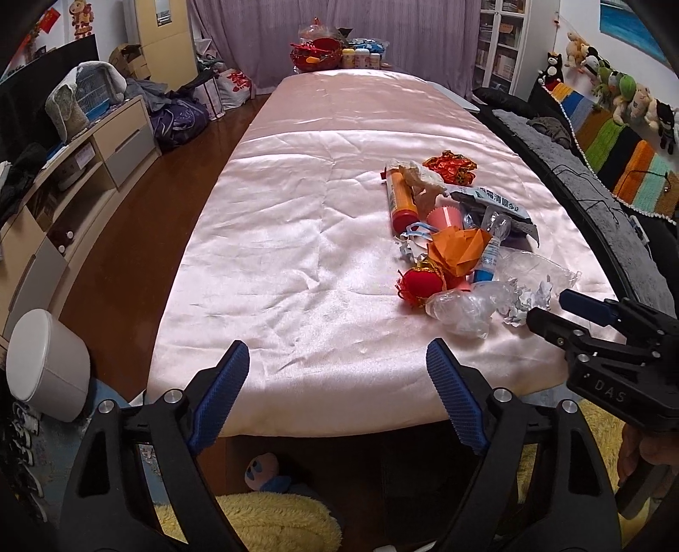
How far into the scene is the spot at column 346, row 102, counting from the camera?
Answer:
51.4 cm.
distance the counter at pixel column 297, row 255 and the spot at column 356, row 349
Answer:
10.3 cm.
What depth does the camera see the counter at pixel column 297, row 255 at?
Answer:
23.8 cm.
Estimate depth: the spot at column 181, row 174.
Answer:
111.5 cm.
Which lies at the greater depth: the spot at column 204, row 235 or the spot at column 253, row 133?
Answer:
The spot at column 253, row 133.
Range to the spot at column 186, row 83?
Answer:
135.9 cm.
Say the depth of the spot at column 356, row 349.
Answer:
18.2 cm.
Checking: how far is the spot at column 131, row 193 from my camera right now?
Answer:
106.6 cm.
